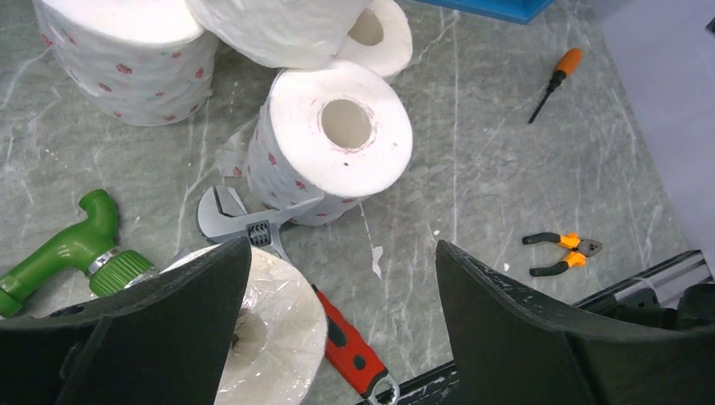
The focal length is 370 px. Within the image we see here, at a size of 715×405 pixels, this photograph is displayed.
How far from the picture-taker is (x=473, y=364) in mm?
104

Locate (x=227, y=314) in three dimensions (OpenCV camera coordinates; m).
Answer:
(-0.044, 0.037, 0.122)

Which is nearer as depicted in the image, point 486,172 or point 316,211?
point 316,211

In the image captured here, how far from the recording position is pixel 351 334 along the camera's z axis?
32.9cm

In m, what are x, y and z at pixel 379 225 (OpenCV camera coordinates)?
(0.025, 0.022, 0.387)

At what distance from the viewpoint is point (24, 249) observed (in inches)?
10.28

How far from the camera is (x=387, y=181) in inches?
10.41

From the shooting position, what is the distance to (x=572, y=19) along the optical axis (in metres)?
0.66

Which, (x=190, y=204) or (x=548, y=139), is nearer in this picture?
(x=190, y=204)

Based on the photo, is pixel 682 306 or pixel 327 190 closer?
pixel 327 190

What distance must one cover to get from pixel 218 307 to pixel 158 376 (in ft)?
0.12

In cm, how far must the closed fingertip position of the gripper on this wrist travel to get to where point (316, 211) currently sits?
14.9

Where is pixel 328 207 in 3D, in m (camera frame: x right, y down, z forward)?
(-0.021, 0.002, 0.276)

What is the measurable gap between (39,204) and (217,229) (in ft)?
0.42

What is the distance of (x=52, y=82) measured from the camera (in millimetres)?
295

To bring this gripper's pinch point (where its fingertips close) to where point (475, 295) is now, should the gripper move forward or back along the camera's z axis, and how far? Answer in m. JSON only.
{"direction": "back", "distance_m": 0.047}

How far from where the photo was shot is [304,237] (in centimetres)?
35.0

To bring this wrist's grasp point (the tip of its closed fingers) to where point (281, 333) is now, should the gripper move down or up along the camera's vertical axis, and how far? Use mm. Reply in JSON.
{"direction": "down", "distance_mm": 61}

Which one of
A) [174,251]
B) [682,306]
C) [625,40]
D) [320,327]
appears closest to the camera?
[320,327]

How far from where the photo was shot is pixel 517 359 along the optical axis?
0.253 ft

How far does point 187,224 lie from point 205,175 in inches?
1.81

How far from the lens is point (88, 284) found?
271 mm

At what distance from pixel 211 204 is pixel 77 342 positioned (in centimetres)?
26.6

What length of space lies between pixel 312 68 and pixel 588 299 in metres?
0.47

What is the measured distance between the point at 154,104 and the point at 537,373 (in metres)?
0.31

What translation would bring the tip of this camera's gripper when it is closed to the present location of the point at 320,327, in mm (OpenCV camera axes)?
(-17, 61, 84)

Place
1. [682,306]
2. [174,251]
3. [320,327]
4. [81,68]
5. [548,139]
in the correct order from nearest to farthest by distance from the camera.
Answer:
1. [320,327]
2. [81,68]
3. [174,251]
4. [682,306]
5. [548,139]
